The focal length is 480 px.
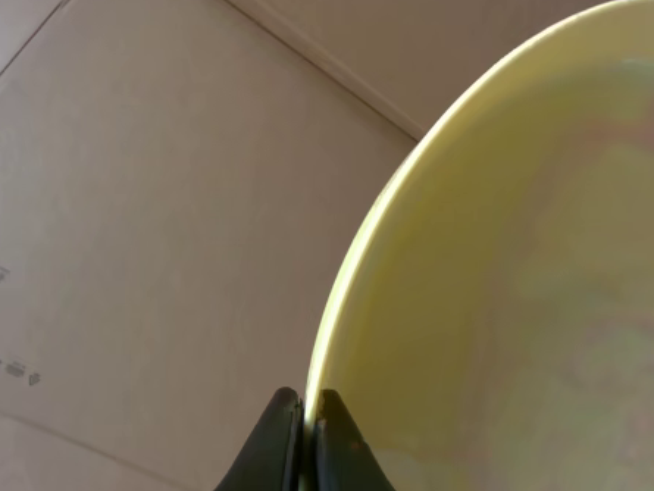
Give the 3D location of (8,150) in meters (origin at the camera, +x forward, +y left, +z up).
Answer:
(0.573, 0.398, 0.118)

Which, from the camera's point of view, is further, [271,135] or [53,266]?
[271,135]

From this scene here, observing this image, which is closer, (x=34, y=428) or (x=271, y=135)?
(x=34, y=428)

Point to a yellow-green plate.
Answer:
[569,272]

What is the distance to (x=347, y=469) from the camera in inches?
2.48

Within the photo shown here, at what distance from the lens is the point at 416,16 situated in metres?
0.569

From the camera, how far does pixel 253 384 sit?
668 millimetres

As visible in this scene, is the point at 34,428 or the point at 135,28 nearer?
the point at 34,428

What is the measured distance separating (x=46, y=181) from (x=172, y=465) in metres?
0.399

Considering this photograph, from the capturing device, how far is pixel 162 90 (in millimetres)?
660

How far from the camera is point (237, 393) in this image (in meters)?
0.657

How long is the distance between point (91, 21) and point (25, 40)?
3.47 inches

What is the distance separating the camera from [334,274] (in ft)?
2.418

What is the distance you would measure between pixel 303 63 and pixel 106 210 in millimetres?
377

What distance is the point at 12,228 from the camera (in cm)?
56.5

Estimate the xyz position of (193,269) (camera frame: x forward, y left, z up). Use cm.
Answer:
(65.1, 18.5, -3.3)

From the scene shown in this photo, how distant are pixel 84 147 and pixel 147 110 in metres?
0.099

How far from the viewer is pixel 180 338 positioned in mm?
633
